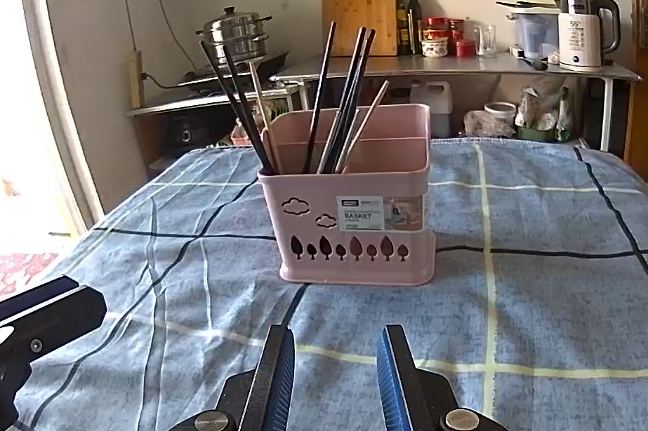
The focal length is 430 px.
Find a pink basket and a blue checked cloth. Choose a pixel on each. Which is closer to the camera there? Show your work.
Pink basket: pixel (352, 226), depth ~ 37.4 cm
Blue checked cloth: pixel (566, 318), depth ~ 30.4 cm
Comparison: 30.4 < 37.4
Closer: blue checked cloth
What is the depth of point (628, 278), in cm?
32.8
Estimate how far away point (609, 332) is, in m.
0.28
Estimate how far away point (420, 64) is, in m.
1.36
